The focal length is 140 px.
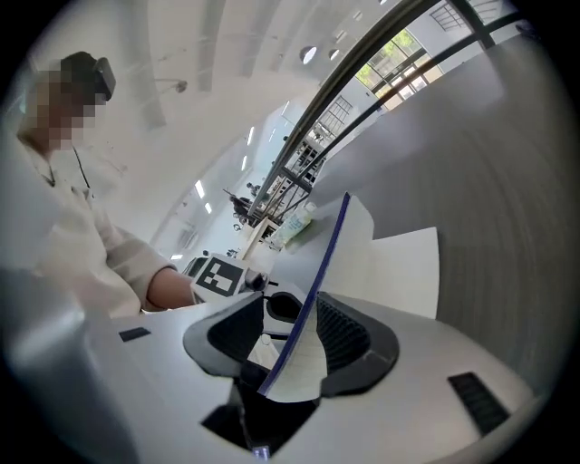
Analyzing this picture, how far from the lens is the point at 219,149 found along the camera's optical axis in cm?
234.9

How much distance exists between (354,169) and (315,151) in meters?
3.927

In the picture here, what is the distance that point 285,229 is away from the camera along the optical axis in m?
0.487

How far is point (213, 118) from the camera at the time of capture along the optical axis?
91.80 inches

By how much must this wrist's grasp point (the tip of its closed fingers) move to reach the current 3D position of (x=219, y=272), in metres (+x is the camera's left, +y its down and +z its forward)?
(0.092, 0.010, 0.066)

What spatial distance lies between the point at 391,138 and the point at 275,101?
14.835ft

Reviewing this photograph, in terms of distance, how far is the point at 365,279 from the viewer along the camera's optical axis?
17.5cm

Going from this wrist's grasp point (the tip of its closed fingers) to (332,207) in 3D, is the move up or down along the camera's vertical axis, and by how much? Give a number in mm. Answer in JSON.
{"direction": "up", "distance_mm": 114}

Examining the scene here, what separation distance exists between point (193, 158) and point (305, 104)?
4244 millimetres

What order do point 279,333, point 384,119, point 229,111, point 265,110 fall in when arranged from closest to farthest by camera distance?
point 279,333 → point 384,119 → point 229,111 → point 265,110

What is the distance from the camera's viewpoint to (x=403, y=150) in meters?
0.235

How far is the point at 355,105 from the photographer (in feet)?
14.648

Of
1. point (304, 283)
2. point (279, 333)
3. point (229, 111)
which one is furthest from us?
point (229, 111)

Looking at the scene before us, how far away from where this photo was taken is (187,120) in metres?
2.047

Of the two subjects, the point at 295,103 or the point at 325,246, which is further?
the point at 295,103

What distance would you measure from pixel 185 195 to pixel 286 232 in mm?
2527

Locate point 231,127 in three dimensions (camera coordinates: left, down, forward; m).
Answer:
(1.315, -2.220, 2.508)

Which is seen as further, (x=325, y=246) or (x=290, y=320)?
(x=325, y=246)

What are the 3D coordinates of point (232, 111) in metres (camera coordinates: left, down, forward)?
(1.395, -2.760, 2.555)

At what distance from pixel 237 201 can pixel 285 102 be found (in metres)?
3.460

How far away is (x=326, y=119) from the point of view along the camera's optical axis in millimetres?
4164

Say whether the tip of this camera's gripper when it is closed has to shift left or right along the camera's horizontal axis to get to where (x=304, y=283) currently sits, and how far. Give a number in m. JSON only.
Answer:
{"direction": "right", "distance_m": 0.039}

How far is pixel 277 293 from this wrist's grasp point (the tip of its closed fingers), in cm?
10.6

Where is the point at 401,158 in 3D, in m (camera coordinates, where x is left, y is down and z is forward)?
(-0.245, -0.152, 0.233)

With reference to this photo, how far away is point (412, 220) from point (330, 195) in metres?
0.315

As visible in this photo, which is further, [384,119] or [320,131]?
[320,131]

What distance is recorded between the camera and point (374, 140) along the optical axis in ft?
1.240
